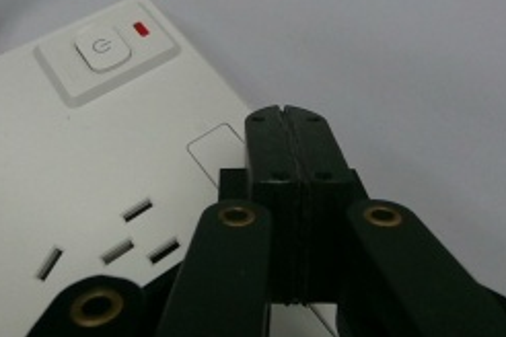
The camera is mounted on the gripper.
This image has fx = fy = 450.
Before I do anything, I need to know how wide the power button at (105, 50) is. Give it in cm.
1.2cm.
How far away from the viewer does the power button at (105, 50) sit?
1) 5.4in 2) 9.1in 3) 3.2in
1)
